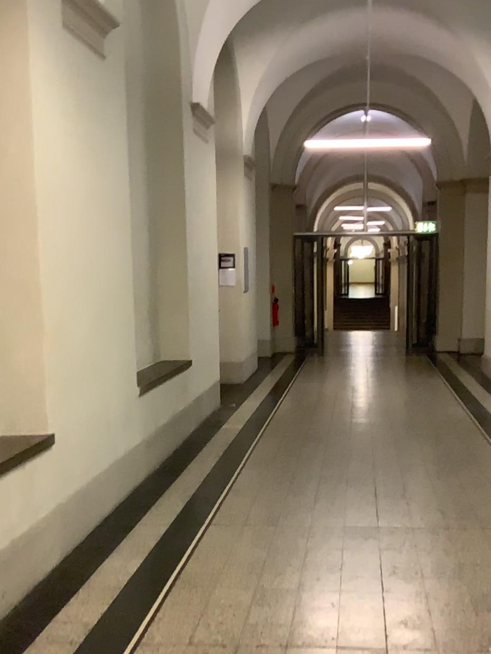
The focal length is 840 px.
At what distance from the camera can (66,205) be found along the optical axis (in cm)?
460

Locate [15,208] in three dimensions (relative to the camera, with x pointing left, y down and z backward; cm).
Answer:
(113, -58, -427)

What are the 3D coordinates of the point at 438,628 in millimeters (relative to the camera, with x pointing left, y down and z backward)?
(-804, 1255, -3405)

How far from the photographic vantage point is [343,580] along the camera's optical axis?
3.96 m

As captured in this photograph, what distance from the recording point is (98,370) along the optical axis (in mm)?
4974

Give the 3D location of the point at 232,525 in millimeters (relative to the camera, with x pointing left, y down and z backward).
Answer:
(74, 1158, -4868)

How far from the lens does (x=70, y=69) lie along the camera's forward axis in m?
4.70

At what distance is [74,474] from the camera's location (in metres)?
4.62

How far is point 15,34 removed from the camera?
428 centimetres

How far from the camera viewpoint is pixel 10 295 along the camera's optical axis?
427 cm

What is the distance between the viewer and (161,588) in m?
3.93

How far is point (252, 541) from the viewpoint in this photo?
457cm
